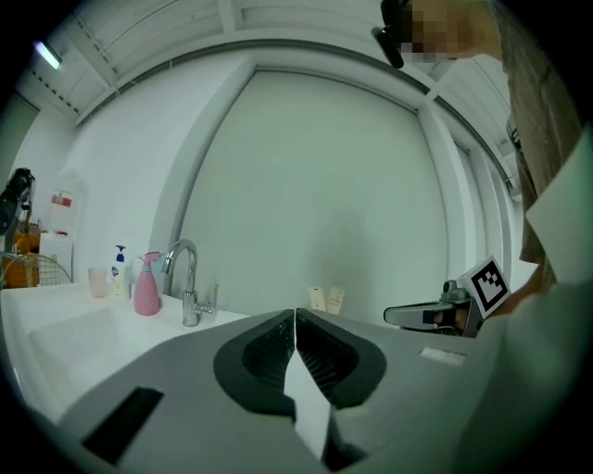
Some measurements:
Looking at the spot at (207, 326) and the spot at (257, 113), the one further back is the spot at (257, 113).
The image puts the spot at (338, 256) at a depth of 62.2 centimetres.
The distance from the camera to the spot at (247, 262) comes out to 57.5 centimetres.
Seen from the camera, the spot at (210, 280) lies at a depth of 54.7 centimetres.
The camera is separated from the spot at (334, 238) by 63.0 centimetres.
In this image, the depth of the spot at (224, 150) is roughly 62.5 centimetres.
